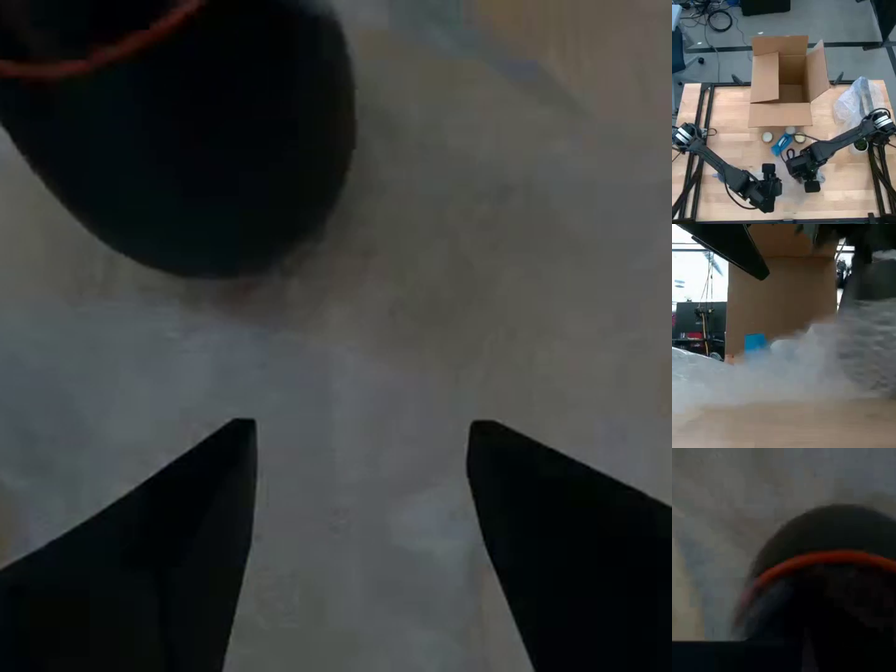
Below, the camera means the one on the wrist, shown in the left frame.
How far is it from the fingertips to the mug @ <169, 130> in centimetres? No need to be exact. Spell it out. Nine centimetres
